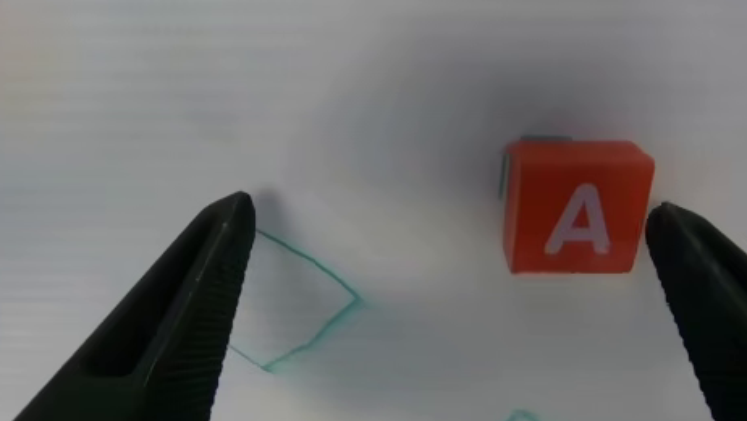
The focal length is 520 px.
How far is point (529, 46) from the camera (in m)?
0.117
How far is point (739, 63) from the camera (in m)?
0.118
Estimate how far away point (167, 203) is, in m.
0.136
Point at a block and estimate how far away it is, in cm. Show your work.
Position in the image: (578, 206)
Edge pixels: (578, 141), (578, 272)
Apparent size = 272 - 141 = 131 px
Physical size ≈ 3.1 cm
Depth = focal length · physical size / apparent size = 520 · 3.1 / 131 = 12.3 cm
